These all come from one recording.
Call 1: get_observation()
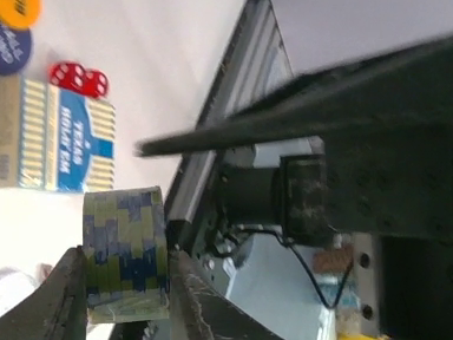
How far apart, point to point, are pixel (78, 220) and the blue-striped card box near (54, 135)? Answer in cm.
7.4 cm
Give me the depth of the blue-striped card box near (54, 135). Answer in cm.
29.8 cm
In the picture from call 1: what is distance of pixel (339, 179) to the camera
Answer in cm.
19.5 cm
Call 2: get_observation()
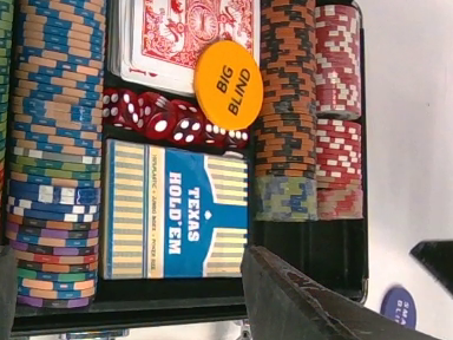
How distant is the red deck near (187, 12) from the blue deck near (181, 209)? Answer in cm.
10.3 cm
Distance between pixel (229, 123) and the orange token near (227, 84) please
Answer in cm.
2.1 cm
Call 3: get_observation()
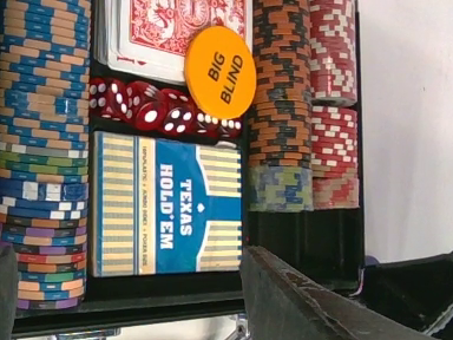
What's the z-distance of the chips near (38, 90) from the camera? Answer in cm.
18.8 cm
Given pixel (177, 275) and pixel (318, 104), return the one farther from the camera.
pixel (318, 104)
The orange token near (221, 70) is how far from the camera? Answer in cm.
27.2 cm
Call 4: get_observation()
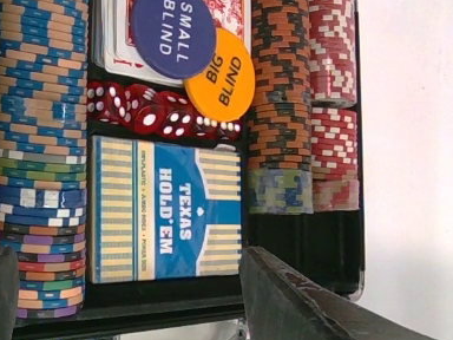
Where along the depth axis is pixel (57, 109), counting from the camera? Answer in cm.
18.9 cm
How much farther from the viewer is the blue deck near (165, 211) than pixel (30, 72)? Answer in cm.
5.7 cm
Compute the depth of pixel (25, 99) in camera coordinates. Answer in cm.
18.3 cm
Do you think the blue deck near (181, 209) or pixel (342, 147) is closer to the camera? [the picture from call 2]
the blue deck near (181, 209)
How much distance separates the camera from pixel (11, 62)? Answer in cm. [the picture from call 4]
18.4 cm
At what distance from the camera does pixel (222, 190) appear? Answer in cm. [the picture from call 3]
27.1 cm
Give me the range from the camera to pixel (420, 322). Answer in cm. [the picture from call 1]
19.1 cm
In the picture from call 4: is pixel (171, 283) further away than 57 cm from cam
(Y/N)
N
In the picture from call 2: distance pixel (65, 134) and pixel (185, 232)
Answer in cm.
8.7 cm
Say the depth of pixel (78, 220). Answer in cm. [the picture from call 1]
34.6 cm
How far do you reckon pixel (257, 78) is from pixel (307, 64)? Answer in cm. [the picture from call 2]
3.0 cm
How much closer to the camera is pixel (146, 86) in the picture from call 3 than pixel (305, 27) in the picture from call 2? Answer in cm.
6.4 cm
